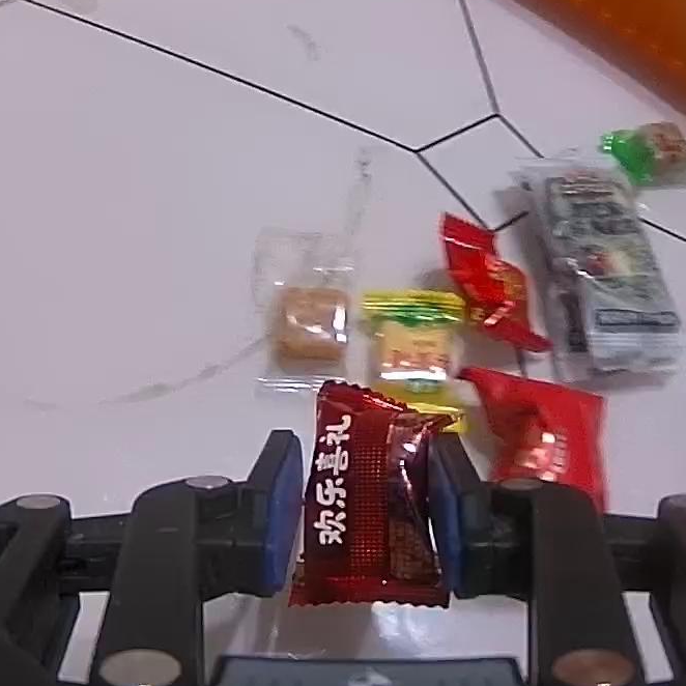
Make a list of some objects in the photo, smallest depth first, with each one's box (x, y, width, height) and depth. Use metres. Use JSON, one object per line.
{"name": "red candy wrapper", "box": [290, 381, 163, 225], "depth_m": 0.144}
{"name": "red candy wrapper", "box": [458, 367, 148, 145], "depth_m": 0.203}
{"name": "yellow candy packet", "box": [360, 290, 106, 110], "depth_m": 0.238}
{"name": "red candy wrapper", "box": [440, 213, 111, 139], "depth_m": 0.239}
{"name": "gray snack packet", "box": [516, 159, 164, 221], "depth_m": 0.241}

